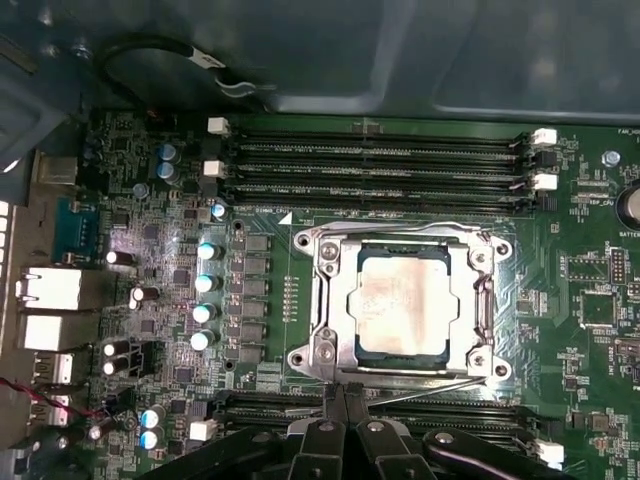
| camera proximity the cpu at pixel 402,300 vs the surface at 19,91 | the surface at 19,91 |
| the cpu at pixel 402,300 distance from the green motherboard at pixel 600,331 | 0.10 m |
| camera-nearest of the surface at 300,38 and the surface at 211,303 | the surface at 300,38 |
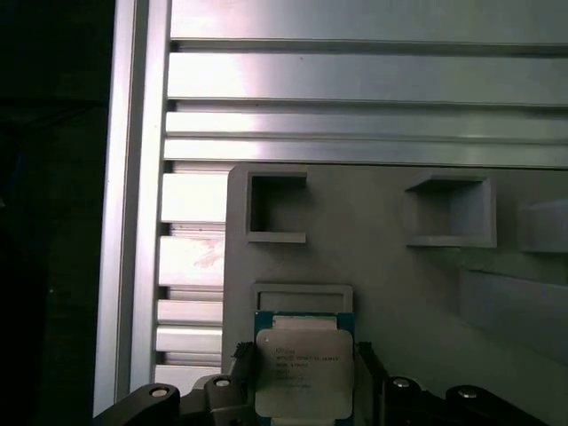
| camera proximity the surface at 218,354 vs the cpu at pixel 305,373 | the cpu at pixel 305,373 |
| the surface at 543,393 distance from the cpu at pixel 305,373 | 0.16 m |
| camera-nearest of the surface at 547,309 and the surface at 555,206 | the surface at 547,309 |
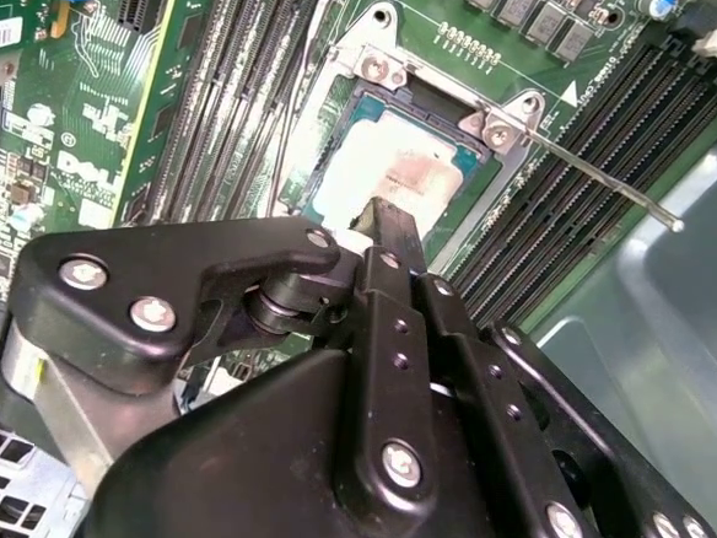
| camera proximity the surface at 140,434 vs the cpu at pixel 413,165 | the surface at 140,434 |
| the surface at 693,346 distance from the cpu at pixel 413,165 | 0.10 m |
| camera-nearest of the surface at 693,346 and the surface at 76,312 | the surface at 76,312 |
